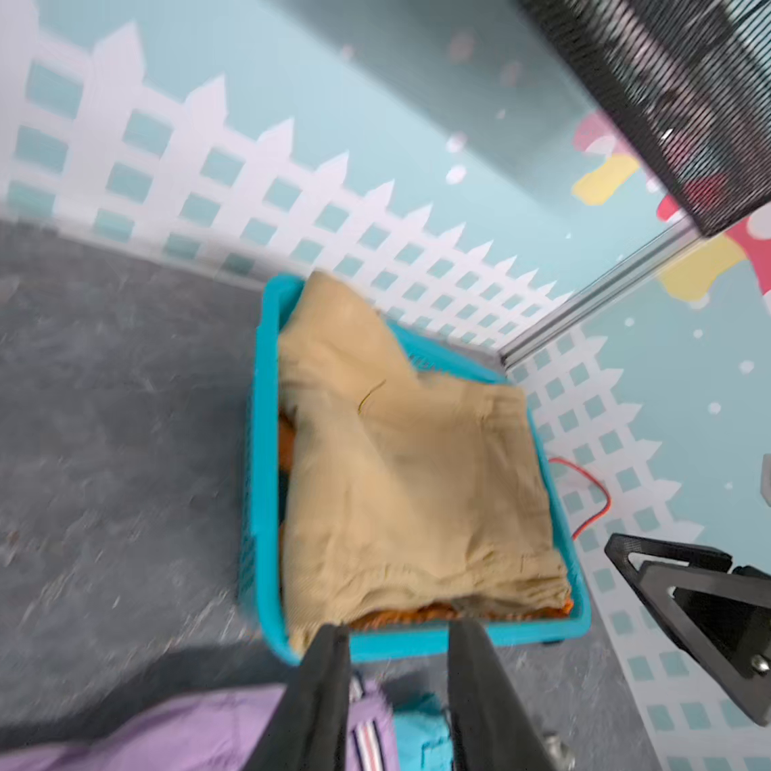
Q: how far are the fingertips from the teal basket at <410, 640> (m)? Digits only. 0.221
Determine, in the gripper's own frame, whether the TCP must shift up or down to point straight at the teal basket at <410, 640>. down
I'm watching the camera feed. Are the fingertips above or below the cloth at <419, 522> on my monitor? below
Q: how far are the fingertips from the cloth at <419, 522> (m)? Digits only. 0.285
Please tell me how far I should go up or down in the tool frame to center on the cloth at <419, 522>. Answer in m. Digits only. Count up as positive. -0.169
